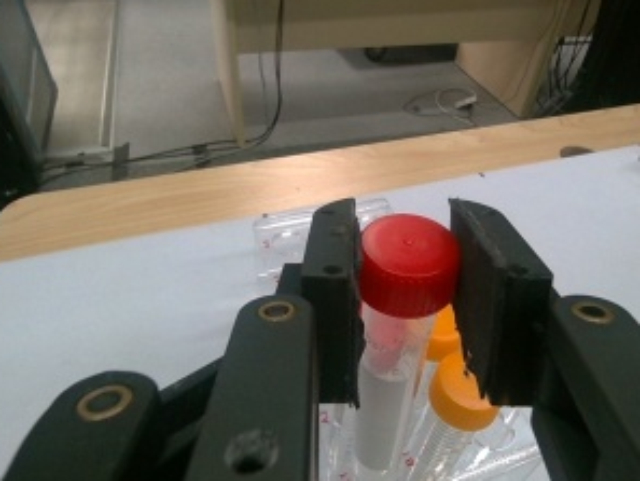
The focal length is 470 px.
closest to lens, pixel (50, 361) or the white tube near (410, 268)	The white tube near (410, 268).
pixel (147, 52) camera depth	222 cm.
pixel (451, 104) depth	195 cm.
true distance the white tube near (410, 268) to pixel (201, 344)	21 cm.
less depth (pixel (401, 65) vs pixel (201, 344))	Pixel (201, 344).
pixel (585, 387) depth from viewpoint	6 cm.
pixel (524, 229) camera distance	36 cm.
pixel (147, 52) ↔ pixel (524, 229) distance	227 cm.
